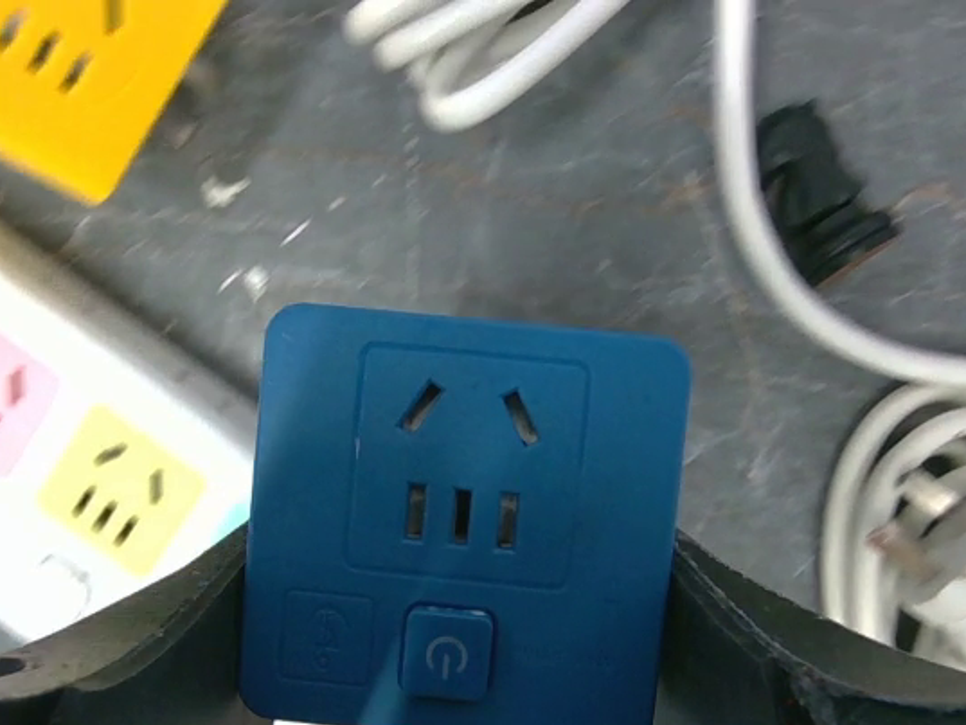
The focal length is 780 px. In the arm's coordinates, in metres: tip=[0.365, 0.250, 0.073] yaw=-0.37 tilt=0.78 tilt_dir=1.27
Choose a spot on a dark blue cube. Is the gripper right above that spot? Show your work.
Dark blue cube: at (463, 522)
Where the gripper would land: (457, 521)
Gap right in the picture ≈ 0.005 m
Gap up in the picture ≈ 0.010 m
Picture right, in the arm's axes = (cos(yaw), sin(yaw)) = (cos(-0.37), sin(-0.37)) = (0.932, -0.362)
Picture up, in the arm's axes = (-sin(yaw), cos(yaw)) = (0.362, 0.932)
Move = gap right · picture right + gap up · picture up = 0.005 · (0.932, -0.362) + 0.010 · (0.362, 0.932) = (0.008, 0.008) m
Target = tip + move = (0.365, 0.250) + (0.008, 0.008) = (0.373, 0.258) m
Length of the move = √(0.008² + 0.008²) = 0.011 m
Lined up (within 0.02 m)? 0.011 < 0.02, so yes
